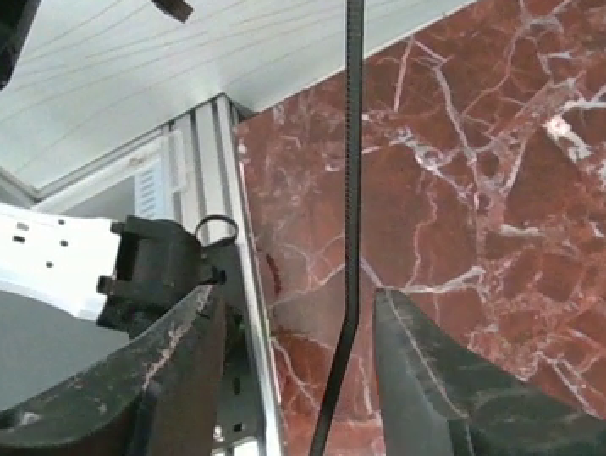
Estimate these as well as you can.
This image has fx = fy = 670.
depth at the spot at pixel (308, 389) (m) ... 0.526
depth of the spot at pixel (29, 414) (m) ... 0.076
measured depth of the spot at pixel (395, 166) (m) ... 0.600
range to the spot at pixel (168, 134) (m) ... 0.783
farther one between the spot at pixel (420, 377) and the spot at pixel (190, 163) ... spot at pixel (190, 163)
